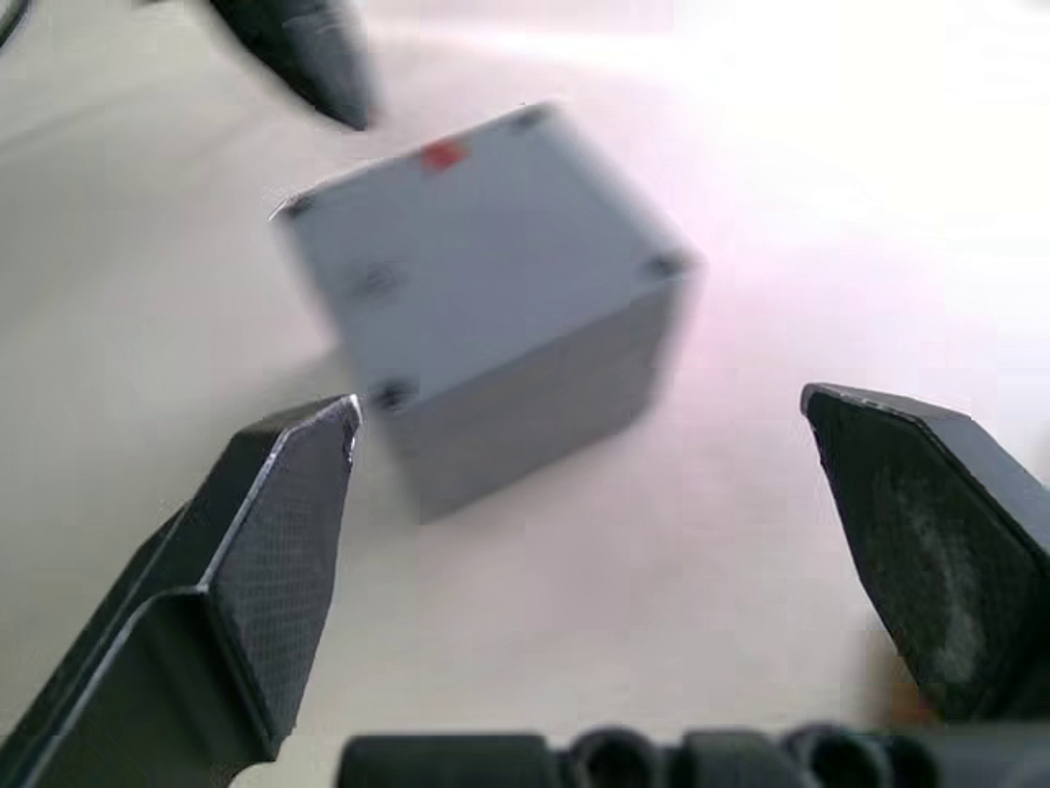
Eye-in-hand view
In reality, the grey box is 0.072 m wide.
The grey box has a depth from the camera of 0.137 m.
